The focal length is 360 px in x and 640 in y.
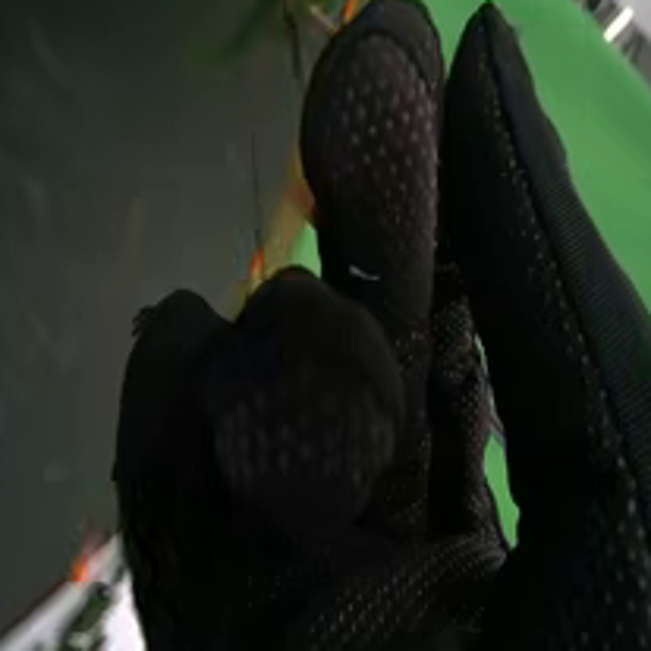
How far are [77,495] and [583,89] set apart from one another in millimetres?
1431

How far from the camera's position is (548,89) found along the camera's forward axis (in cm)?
113.8

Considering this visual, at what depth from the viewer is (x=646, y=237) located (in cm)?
113.8

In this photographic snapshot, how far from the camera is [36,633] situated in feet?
0.620

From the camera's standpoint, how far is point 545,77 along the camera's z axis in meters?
1.136

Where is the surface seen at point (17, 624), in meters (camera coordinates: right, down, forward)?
(-0.148, 0.081, 0.174)

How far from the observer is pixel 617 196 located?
114.1 centimetres

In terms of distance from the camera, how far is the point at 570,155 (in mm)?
1152

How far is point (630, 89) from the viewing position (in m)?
1.099

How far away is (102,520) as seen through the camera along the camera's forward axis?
0.688ft

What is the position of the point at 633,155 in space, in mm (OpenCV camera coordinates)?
(1008, -312, 1120)

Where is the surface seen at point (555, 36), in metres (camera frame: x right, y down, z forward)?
(0.742, -0.526, 1.115)

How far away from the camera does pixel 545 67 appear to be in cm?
113.2
